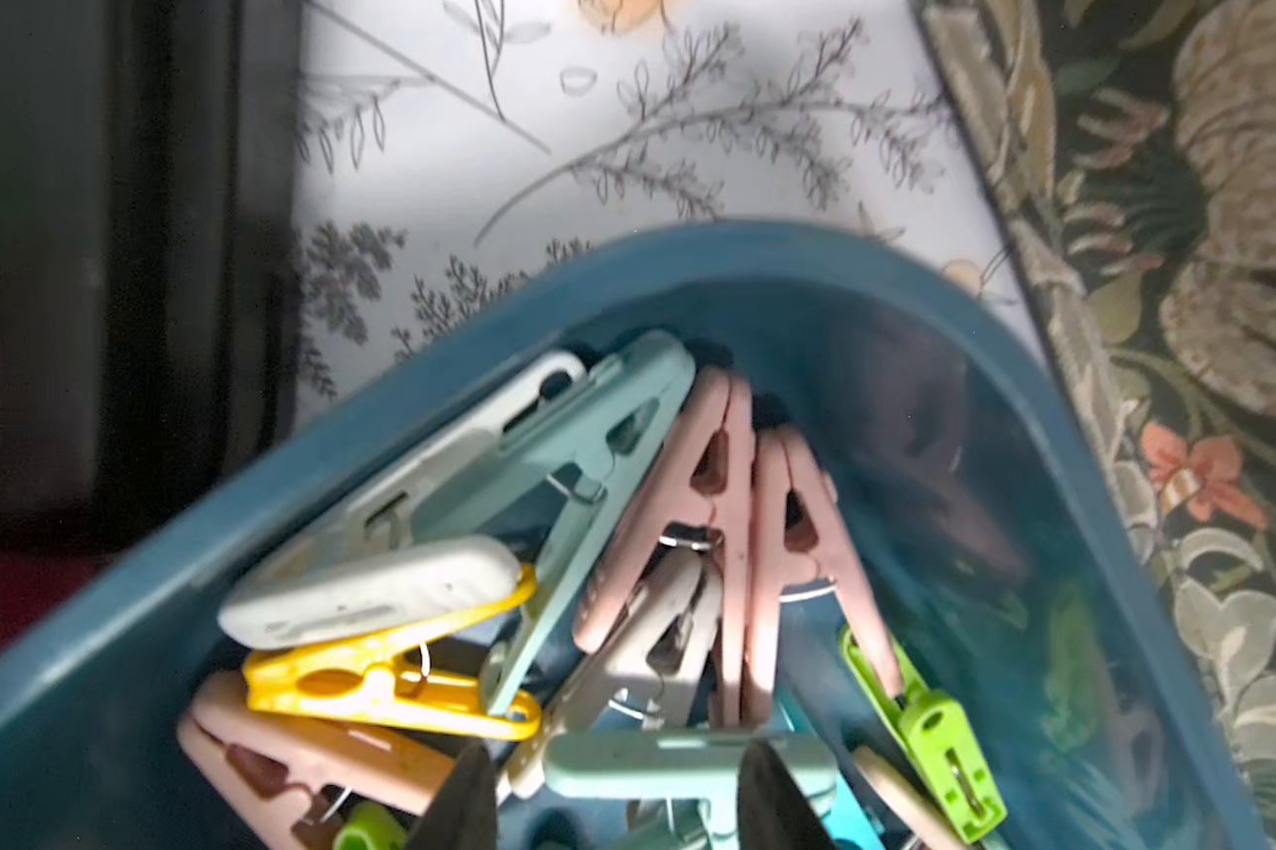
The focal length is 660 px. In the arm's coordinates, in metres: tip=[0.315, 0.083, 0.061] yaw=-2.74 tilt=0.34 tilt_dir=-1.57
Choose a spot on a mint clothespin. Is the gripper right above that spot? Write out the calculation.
Mint clothespin: at (678, 764)
Spot straight below the gripper: (591, 660)
Offset right in the picture: about 0.015 m
Offset up in the picture: about -0.013 m
Picture right, in the arm's axes = (cos(yaw), sin(yaw)) = (cos(-2.74), sin(-2.74)) = (-0.920, -0.391)
Picture up, in the arm's axes = (-sin(yaw), cos(yaw)) = (0.391, -0.920)
Move = offset right * picture right + offset up * picture up = 0.015 * (-0.920, -0.391) + (-0.013) * (0.391, -0.920) = (-0.019, 0.006) m
Target = tip + move = (0.315, 0.083) + (-0.019, 0.006) = (0.296, 0.089) m
Length of the move = sqrt((-0.019)^2 + 0.006^2) = 0.01992 m
Lined up (within 0.02 m)? 0.01992 < 0.02, so yes
